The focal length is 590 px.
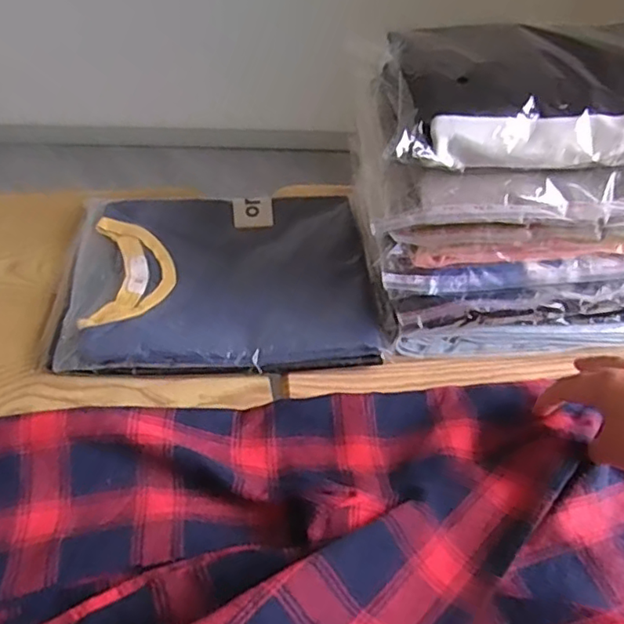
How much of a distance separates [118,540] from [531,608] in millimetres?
257

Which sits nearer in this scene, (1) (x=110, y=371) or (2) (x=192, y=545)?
(2) (x=192, y=545)

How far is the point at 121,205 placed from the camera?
585 millimetres

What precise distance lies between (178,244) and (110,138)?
6.110 feet

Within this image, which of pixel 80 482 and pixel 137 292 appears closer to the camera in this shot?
pixel 80 482

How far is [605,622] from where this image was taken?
0.354m

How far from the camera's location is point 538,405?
0.451 meters

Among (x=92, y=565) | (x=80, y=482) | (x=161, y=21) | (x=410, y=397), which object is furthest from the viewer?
(x=161, y=21)

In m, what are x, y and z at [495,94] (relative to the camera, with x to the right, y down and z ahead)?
(0.119, -0.141, 0.382)

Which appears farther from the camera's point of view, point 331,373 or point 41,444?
point 331,373

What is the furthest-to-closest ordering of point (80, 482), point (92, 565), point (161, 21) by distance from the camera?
point (161, 21) → point (80, 482) → point (92, 565)

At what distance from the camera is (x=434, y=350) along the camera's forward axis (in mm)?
515

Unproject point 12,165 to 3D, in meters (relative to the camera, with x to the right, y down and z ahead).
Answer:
(-1.074, -0.525, 2.122)

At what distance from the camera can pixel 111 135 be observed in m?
2.207

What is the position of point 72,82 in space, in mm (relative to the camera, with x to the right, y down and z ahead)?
(-845, -809, 2085)

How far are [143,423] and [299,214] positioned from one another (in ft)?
0.876

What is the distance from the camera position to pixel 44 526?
384 millimetres

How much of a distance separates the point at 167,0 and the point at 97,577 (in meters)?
2.089

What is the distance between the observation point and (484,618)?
0.344 metres

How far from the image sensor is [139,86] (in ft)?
7.081

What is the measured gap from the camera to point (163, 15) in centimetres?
203.7

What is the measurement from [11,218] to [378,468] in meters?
0.476

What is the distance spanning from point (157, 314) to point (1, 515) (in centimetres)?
18.7
